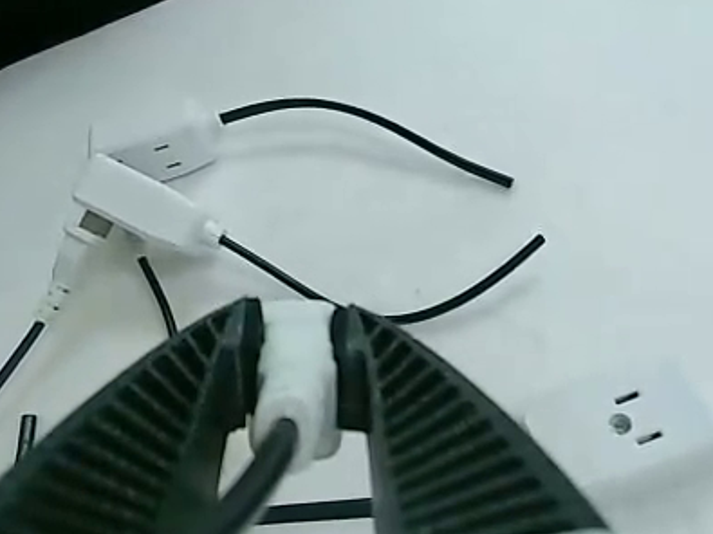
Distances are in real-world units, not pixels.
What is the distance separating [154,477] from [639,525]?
17.8 centimetres

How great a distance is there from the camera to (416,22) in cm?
35.8

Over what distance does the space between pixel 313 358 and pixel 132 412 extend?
33mm

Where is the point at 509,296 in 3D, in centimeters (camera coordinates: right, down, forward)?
(5.2, 1.0, 27.9)

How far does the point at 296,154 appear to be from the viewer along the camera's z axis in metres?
0.337

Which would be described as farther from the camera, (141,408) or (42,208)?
(42,208)

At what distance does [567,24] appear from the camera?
1.094 ft

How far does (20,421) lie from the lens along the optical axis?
30.6 centimetres

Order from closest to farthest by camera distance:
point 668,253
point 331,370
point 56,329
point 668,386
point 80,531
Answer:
point 80,531
point 331,370
point 668,386
point 668,253
point 56,329

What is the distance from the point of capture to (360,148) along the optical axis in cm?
32.9

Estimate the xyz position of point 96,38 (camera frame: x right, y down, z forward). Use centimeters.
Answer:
(-13.6, -11.9, 41.5)

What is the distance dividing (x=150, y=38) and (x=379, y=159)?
15.6 centimetres

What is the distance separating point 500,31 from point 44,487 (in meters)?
0.295

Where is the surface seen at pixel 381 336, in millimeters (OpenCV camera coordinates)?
(4, 11, 127)

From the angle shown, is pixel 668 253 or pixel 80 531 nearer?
pixel 80 531

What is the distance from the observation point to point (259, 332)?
5.20 inches

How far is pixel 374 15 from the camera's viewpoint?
0.367m

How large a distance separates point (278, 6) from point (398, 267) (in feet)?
0.545

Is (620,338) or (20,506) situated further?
(620,338)

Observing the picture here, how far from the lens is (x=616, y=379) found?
0.795ft

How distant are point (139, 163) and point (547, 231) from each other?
0.557 feet

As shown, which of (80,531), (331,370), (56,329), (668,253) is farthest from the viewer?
(56,329)

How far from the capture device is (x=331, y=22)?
1.222ft
